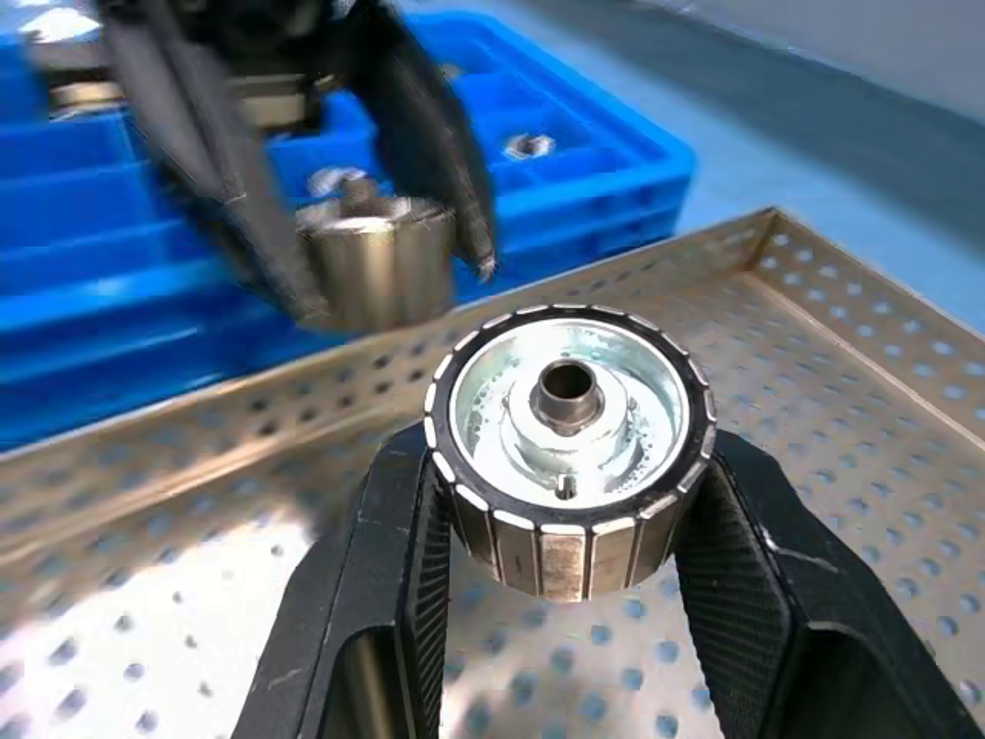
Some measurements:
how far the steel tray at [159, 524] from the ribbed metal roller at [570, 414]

Around 16.9 cm.

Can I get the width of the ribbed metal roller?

Around 3.6 cm.

